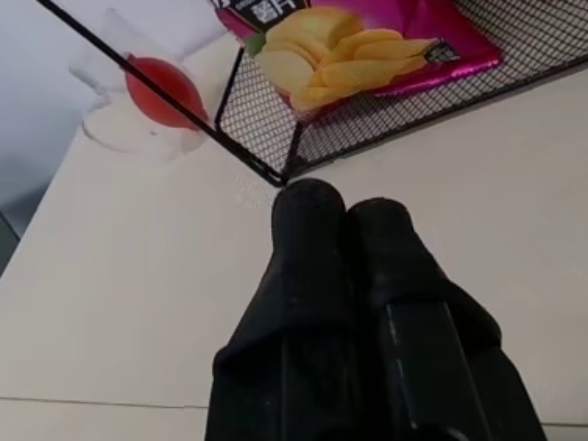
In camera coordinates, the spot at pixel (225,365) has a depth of 7 centimetres.
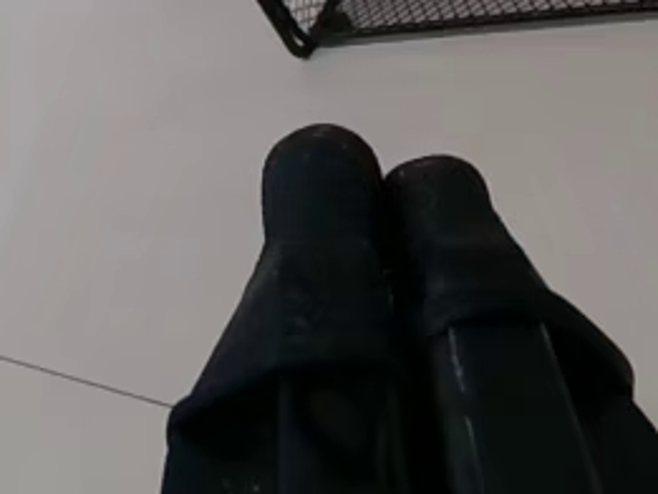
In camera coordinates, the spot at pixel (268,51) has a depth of 39 centimetres.
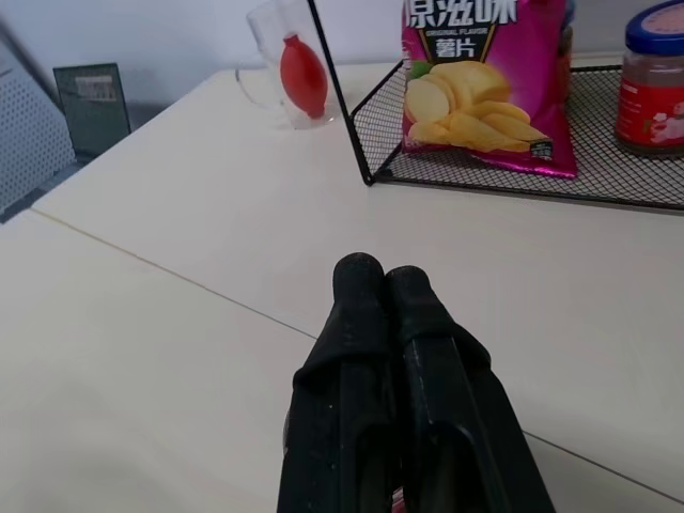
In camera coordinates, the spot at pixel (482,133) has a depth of 29 centimetres.
